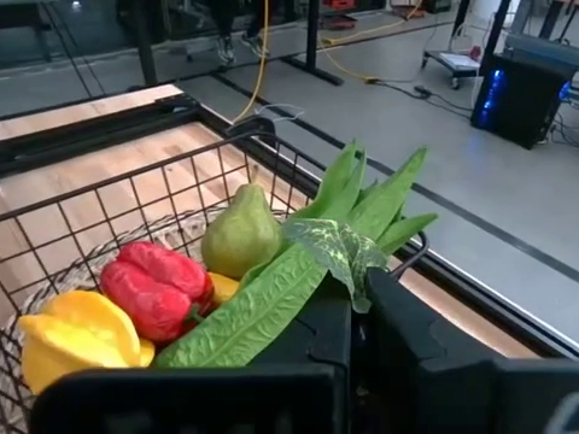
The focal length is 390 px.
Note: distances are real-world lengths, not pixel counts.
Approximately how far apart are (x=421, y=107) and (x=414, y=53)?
4.254 feet

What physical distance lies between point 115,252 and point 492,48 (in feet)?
10.805

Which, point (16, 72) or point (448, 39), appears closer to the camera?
point (16, 72)

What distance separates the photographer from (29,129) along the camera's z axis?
0.657 metres

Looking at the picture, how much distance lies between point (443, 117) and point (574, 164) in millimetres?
870

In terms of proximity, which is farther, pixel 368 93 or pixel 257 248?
pixel 368 93

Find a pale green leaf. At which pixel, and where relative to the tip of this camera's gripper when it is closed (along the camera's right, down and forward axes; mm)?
(337, 256), offset (-7, -8, -6)

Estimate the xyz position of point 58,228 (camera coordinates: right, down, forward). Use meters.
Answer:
(-0.270, 0.013, 0.481)

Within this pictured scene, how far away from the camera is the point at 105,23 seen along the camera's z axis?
3.172 meters

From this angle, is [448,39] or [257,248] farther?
[448,39]

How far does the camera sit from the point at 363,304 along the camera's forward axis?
86 mm

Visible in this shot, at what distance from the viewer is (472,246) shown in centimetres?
166.4

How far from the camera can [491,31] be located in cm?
283.6

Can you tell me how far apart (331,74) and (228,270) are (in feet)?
10.316

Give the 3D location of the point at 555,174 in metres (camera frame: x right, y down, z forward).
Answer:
(1.540, -0.248, 2.143)

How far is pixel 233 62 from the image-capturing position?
314.6cm

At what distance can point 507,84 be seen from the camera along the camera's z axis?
235.0cm

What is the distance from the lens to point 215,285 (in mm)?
354
